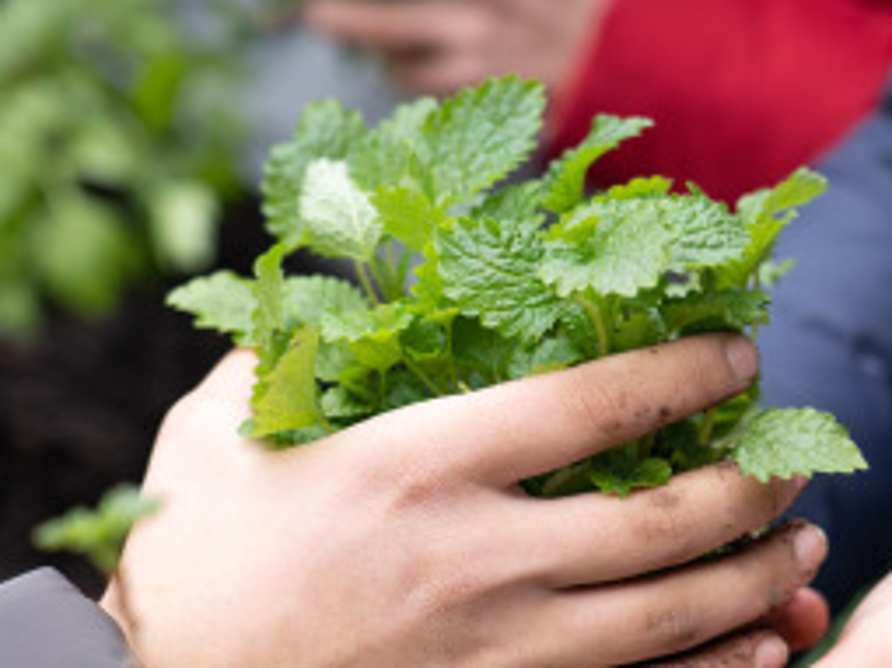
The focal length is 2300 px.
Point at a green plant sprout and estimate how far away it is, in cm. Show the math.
Pixel: (498, 281)
Edges: (190, 281), (862, 456)
Apparent size = √((862 - 190)² + (456 - 281)²) = 694 px
True size ≈ 15.2 cm
Depth = focal length · true size / apparent size = 2300 · 15.2 / 694 = 50.4 cm
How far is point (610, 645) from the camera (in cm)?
50.2
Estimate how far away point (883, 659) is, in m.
0.518
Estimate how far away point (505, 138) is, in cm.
51.4
